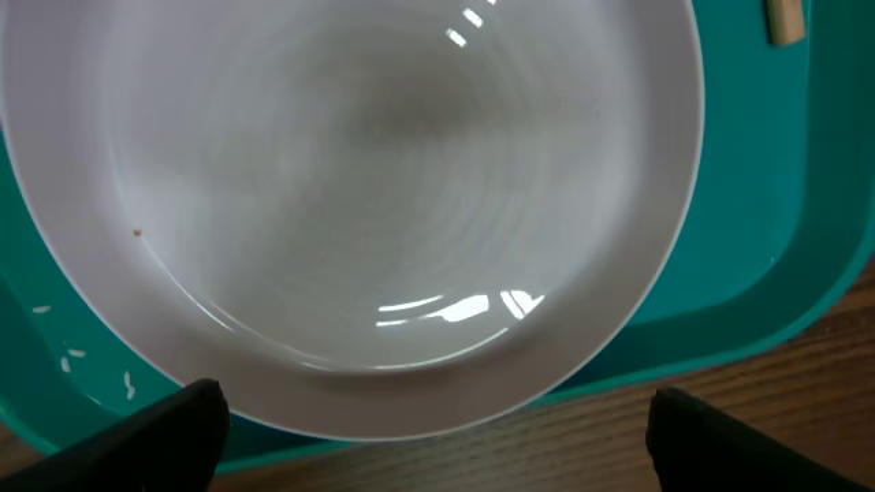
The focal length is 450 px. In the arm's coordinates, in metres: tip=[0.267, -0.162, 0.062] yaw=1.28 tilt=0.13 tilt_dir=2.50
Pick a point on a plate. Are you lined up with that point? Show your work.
Plate: at (357, 190)
Spot straight below the gripper: (428, 285)
Gap right in the image: about -0.022 m
Gap up in the image: about 0.033 m
Image right, in the arm's axes = (cos(yaw), sin(yaw)) = (cos(1.28), sin(1.28)) = (0.287, 0.958)
Image up, in the arm's axes = (-sin(yaw), cos(yaw)) = (-0.958, 0.287)
Move = gap right * image right + gap up * image up = -0.022 * (0.287, 0.958) + 0.033 * (-0.958, 0.287) = (-0.038, -0.012) m
Goal = tip + move = (0.267, -0.162) + (-0.038, -0.012) = (0.229, -0.174) m
Distance to move = sqrt((-0.038)^2 + (-0.012)^2) = 0.040 m
Lined up (within 0.02 m)? 0.040 >= 0.02, so no
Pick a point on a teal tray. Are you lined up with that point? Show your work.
Teal tray: at (775, 241)
Spot straight below the gripper: (428, 285)
Gap right in the image: about 0.124 m
Gap up in the image: about 0.015 m
Image right, in the arm's axes = (cos(yaw), sin(yaw)) = (cos(1.28), sin(1.28)) = (0.287, 0.958)
Image up, in the arm's axes = (-sin(yaw), cos(yaw)) = (-0.958, 0.287)
Move = gap right * image right + gap up * image up = 0.124 * (0.287, 0.958) + 0.015 * (-0.958, 0.287) = (0.021, 0.123) m
Goal = tip + move = (0.267, -0.162) + (0.021, 0.123) = (0.288, -0.039) m
Distance to move = sqrt(0.021^2 + 0.123^2) = 0.125 m
Lined up (within 0.02 m)? 0.125 >= 0.02, so no
